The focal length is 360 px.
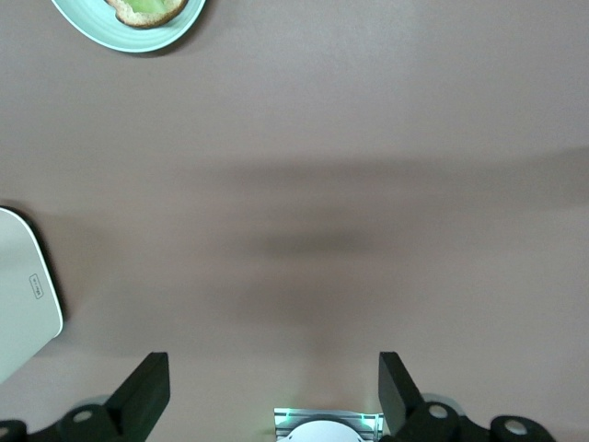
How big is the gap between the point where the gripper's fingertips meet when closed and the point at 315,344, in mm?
439

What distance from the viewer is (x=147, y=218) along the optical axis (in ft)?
1.706

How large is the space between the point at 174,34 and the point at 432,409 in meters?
0.458

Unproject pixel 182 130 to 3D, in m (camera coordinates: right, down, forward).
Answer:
(-0.152, -0.125, 0.470)

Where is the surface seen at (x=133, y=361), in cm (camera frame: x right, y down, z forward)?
(-28.7, 23.9, 62.1)

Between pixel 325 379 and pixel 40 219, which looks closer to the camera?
pixel 40 219

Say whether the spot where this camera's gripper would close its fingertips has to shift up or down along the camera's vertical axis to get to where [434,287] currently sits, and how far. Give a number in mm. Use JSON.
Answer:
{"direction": "down", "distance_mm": 31}

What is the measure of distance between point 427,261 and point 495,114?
211 millimetres

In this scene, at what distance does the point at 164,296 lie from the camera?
0.567 m

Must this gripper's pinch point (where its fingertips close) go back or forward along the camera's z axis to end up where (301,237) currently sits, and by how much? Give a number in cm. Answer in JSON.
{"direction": "forward", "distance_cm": 34.9}

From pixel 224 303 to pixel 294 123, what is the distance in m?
0.297

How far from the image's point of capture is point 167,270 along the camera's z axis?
54.9 cm

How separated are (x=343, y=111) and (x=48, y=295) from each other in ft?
1.713

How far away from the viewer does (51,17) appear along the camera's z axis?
432 mm

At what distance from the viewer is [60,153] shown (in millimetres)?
493

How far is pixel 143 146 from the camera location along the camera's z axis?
481 millimetres

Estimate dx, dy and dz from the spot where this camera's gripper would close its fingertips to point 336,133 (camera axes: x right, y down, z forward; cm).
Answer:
(6.0, -17.9, 29.4)

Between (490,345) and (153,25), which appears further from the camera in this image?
(490,345)

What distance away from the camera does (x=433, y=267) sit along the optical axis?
1.694 feet

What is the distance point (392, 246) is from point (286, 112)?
0.772ft

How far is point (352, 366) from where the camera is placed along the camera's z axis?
59.1 cm

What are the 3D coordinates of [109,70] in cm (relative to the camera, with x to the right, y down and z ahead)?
(-23.8, -19.6, 44.9)

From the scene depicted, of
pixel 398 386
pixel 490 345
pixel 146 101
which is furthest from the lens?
pixel 490 345

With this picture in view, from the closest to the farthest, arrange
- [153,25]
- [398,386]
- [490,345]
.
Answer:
[398,386]
[153,25]
[490,345]

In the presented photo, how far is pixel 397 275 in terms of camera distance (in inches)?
20.68

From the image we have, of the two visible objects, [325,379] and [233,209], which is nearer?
[233,209]

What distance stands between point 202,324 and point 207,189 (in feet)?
0.756
